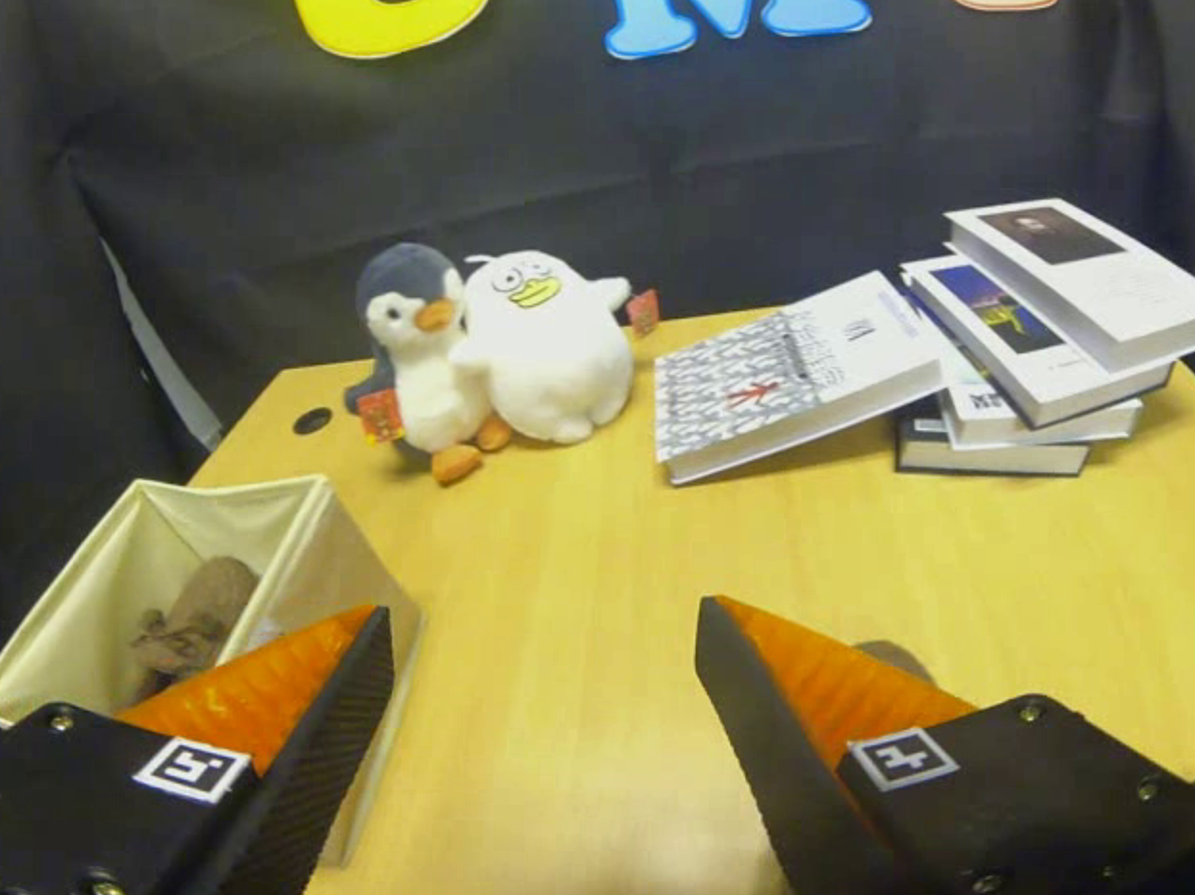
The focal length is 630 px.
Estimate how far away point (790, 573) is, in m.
0.394
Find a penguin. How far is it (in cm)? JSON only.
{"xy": [410, 289], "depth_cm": 53.3}
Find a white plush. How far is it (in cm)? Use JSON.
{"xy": [546, 340], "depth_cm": 55.2}
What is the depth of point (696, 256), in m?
0.829
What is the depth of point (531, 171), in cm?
79.8
